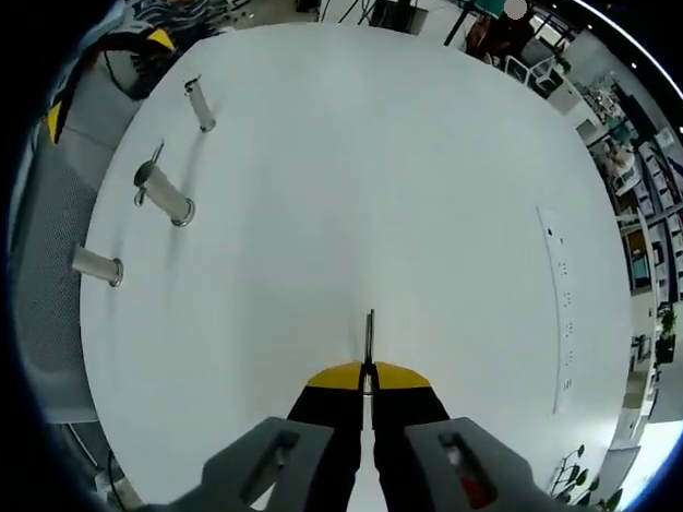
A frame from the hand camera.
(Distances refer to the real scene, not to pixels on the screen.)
How far is the spot at 505,372 away from the spot at 367,274? A rough figure will do. -> 17 cm
At what distance from the camera does the spot at 168,346 appear? A rough figure will do. -> 13 cm
How far back from the lens is the spot at 516,144? A rough figure will do. -> 25 cm
Answer this for the image: the spot at 242,305 closer to the camera than the spot at 474,192? -> yes
Estimate how far from the lens the spot at 367,274 is. A rough figure will do. -> 17 cm
